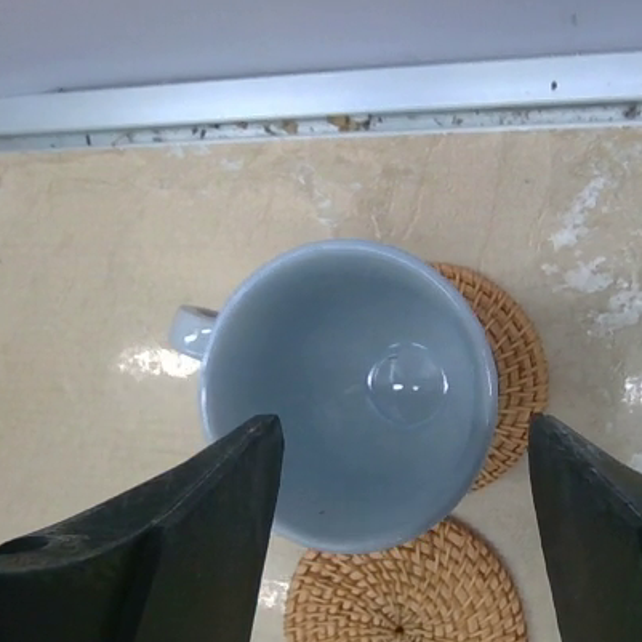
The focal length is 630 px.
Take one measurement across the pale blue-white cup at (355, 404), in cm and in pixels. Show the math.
Physical span: about 8.5 cm
Edges: (278, 257), (423, 532)
Apparent span = sqrt((423 - 278)^2 + (532 - 257)^2) = 311 px
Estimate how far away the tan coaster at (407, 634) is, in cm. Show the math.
Physical span: about 10.6 cm
Edges: (285, 622), (524, 622)
Apparent span = 524 - 285 = 239 px
Distance = focal length * physical span / apparent span = 630 * 10.6 / 239 = 27.9 cm
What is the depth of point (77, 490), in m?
0.314
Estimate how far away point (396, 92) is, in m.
0.287
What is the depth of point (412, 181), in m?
0.275
